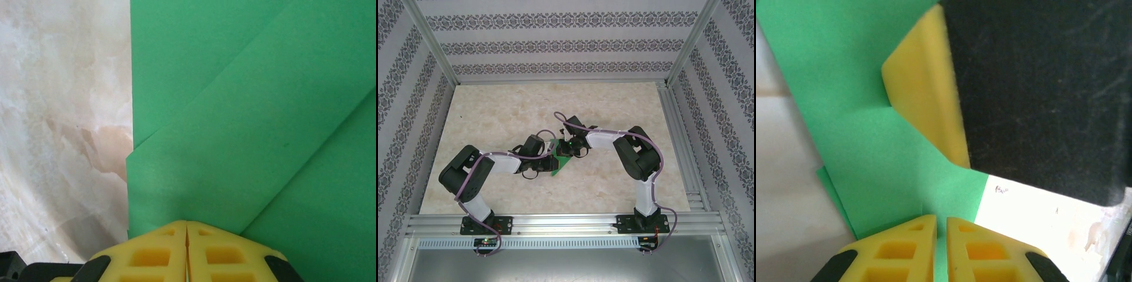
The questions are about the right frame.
Q: In the image from the wrist camera, what shift lines the gripper up on the paper near 873,158? In centimeters, please.
A: left 2.3 centimeters, up 3.3 centimeters
